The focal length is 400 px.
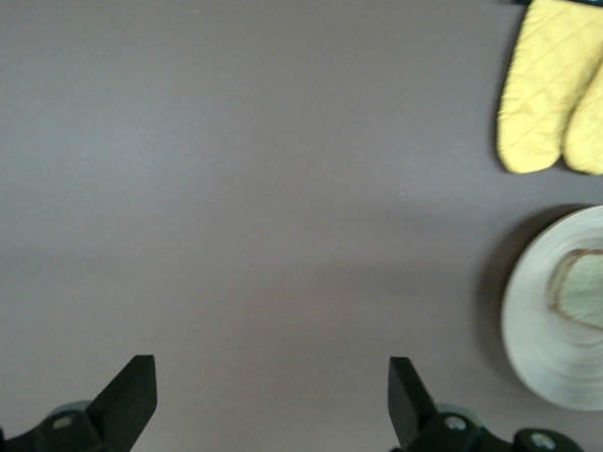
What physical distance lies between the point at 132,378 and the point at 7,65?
0.530 metres

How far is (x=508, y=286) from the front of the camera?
58.1 centimetres

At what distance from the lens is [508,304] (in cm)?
54.8

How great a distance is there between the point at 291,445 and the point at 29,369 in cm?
38.1

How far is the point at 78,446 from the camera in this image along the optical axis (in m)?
0.092

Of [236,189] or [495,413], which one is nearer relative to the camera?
[236,189]

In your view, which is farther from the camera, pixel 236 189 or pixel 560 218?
pixel 560 218

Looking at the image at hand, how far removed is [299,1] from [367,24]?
0.307 feet

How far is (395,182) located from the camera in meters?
0.546

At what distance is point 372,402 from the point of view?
1.905 feet

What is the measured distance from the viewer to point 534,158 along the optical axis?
543 millimetres

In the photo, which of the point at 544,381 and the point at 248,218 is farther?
the point at 544,381

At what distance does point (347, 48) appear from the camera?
0.520m

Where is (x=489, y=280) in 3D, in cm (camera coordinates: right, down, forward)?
(27.4, 7.9, 57.7)

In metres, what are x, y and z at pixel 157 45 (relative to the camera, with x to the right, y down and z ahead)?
(-0.182, -0.228, 0.497)

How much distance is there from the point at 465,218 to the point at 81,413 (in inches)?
21.44

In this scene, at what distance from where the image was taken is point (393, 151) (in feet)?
1.776

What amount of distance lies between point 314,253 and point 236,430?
281 mm

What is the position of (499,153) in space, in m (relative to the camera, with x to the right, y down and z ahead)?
(0.278, -0.102, 0.557)

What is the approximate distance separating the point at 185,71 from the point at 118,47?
0.282 ft

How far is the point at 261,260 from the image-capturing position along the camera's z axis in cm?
53.9
